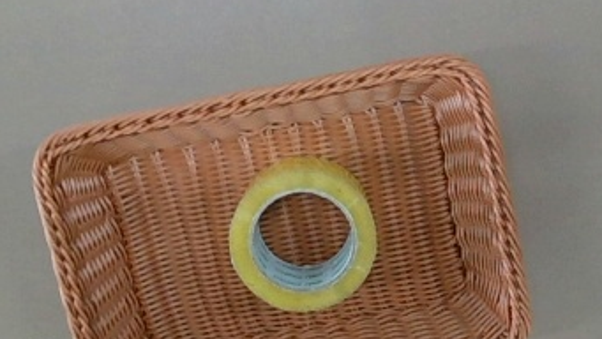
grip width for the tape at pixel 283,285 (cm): 11
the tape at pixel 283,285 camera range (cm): 52
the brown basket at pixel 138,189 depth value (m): 0.56
